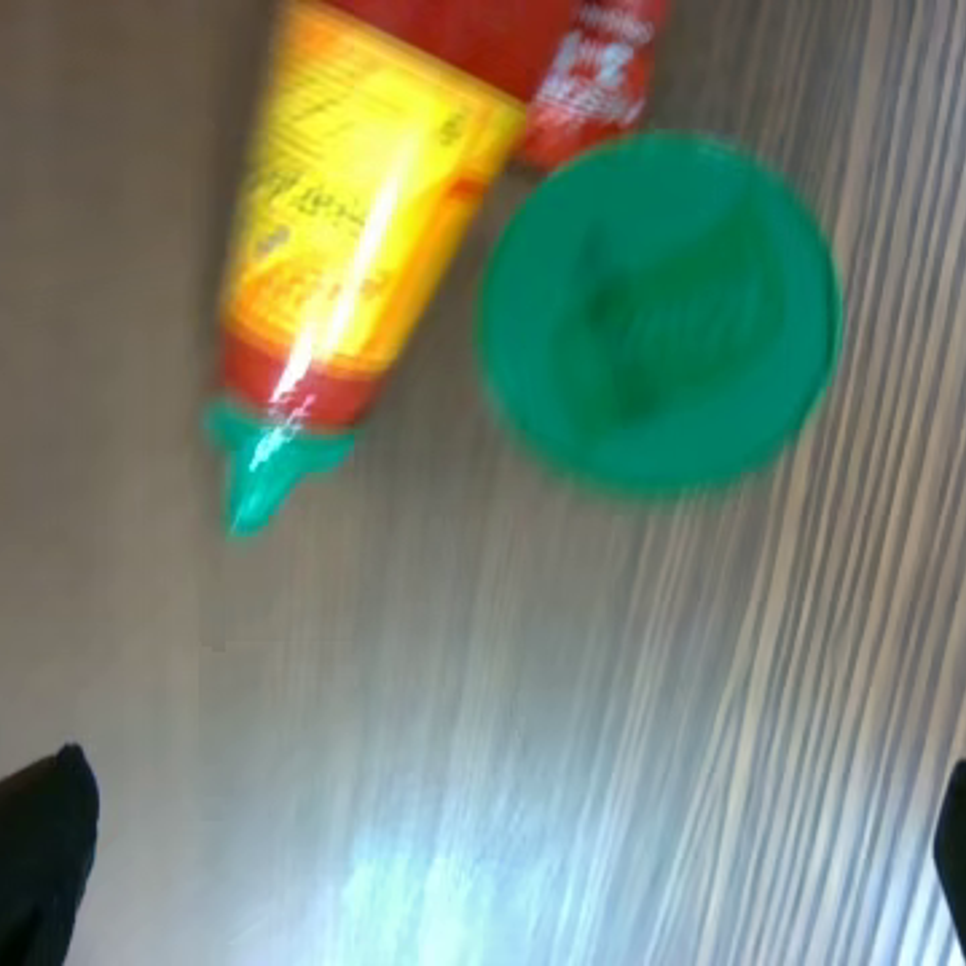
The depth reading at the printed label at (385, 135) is 186 millimeters.
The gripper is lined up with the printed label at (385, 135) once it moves 29 millimeters left and 61 millimeters up.
